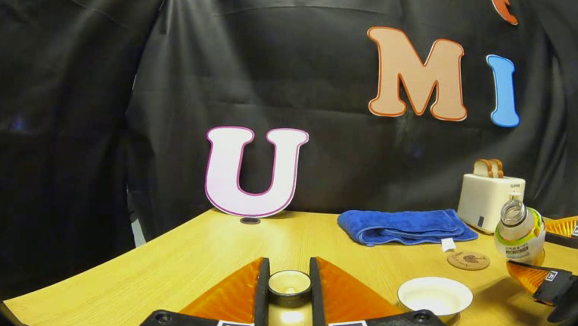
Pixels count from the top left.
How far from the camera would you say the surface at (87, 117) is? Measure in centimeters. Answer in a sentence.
It's roughly 42 centimeters from the lens.
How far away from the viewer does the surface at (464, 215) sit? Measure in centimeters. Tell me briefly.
Close to 52 centimeters.
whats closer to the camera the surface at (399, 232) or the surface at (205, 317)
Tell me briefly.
Going with the surface at (205, 317).
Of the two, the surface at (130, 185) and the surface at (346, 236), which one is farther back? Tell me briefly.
the surface at (130, 185)
